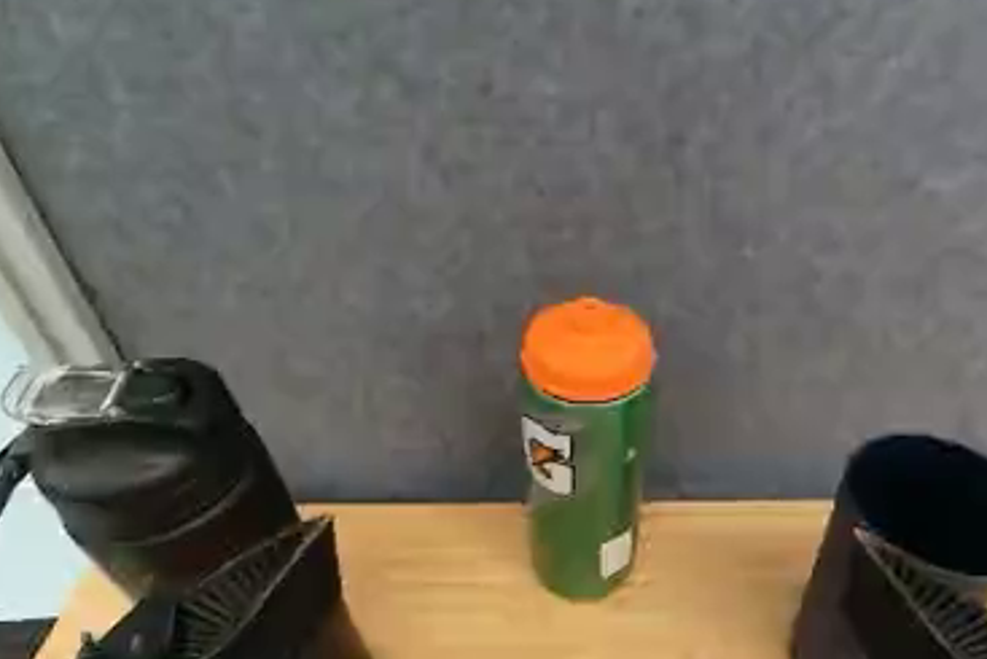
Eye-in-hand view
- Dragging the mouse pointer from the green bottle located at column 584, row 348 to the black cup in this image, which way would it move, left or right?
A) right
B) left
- A) right
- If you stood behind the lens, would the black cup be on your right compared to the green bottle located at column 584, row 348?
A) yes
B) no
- A) yes
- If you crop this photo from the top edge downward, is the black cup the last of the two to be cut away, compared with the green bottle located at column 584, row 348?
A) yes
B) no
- A) yes
